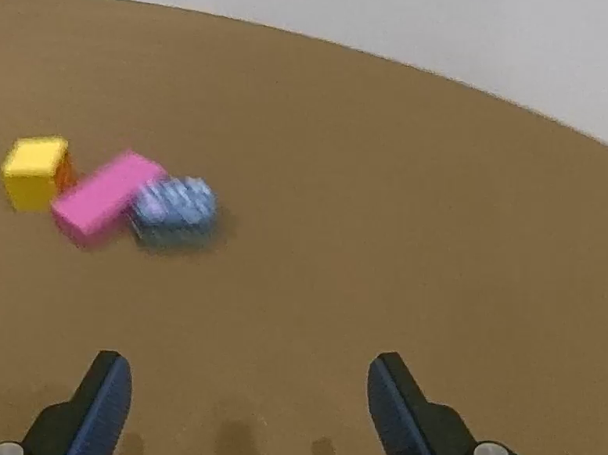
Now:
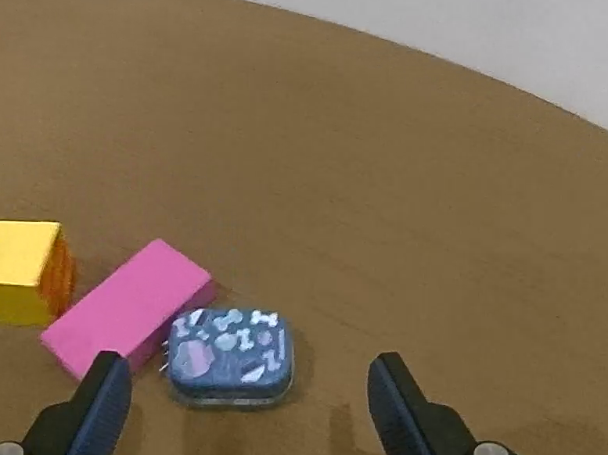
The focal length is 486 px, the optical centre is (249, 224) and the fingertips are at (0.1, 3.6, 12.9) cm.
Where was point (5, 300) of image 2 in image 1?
[27, 191]
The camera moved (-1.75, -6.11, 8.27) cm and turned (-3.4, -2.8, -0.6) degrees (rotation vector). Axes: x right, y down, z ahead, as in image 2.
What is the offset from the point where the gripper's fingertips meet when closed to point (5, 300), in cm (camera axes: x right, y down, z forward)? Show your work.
Match in image 1: (27, 191)
Lens distortion: too large to triangulate
Depth ≈ 16.3 cm
Right of the camera ≈ -9.1 cm
Down from the camera ≈ 2.8 cm
From the fingertips = (right, down, depth) - fingertips = (-9.1, 2.8, 16.3) - (0.1, 3.6, 12.9) = (-9.2, -0.8, 3.4) cm
Is that point where the fingertips would close? no
